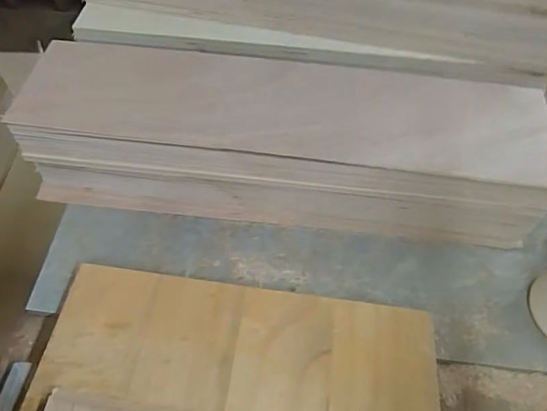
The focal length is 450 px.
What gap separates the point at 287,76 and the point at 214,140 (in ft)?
0.254

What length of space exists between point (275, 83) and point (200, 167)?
82mm

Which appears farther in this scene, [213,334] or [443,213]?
[443,213]

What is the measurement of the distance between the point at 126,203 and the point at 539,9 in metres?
0.325

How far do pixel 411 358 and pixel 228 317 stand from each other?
4.76 inches

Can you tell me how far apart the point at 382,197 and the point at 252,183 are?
0.308 feet

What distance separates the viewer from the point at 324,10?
1.121ft

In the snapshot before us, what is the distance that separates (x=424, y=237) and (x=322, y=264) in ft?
0.265

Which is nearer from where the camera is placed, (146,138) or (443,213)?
(146,138)

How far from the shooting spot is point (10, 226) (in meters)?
0.648

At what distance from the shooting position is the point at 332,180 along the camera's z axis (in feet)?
1.037

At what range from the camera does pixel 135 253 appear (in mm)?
340

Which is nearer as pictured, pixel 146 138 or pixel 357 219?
pixel 146 138

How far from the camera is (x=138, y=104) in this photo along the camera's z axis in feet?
1.046

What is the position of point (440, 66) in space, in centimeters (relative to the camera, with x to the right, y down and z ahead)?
(12.6, -10.5, 35.1)

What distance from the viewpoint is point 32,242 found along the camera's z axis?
2.183 ft

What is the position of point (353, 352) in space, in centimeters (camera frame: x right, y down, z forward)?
(5.1, 9.4, 29.4)

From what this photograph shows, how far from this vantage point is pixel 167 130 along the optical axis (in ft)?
0.995

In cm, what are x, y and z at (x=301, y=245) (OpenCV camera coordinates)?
(2.1, 3.1, 35.3)

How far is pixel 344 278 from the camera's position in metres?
0.337

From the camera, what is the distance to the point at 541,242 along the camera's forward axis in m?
0.360
